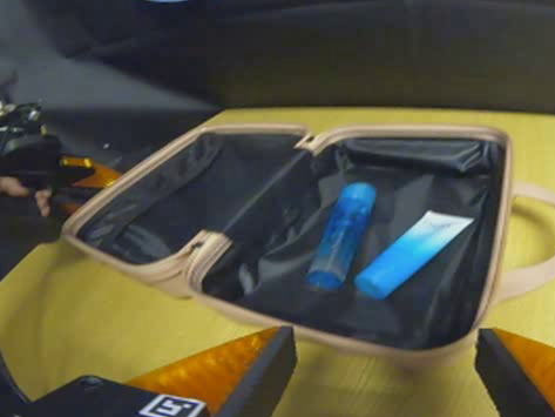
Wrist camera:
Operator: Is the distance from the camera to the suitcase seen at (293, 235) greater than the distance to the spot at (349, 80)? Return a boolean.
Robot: false
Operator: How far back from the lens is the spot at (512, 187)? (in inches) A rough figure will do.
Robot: Close to 10 in.
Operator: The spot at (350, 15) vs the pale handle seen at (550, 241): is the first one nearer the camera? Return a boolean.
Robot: false
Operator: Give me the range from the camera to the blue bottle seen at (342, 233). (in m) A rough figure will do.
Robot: I'd say 0.34 m.
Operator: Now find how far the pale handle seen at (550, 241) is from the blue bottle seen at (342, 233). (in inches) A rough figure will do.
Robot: 8 in
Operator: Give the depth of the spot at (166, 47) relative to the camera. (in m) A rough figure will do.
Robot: I'd estimate 0.62 m.
